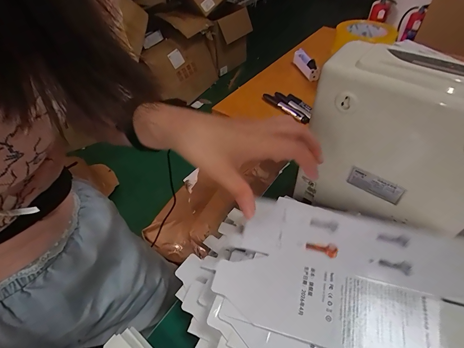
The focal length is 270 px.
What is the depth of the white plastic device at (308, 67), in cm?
70.3
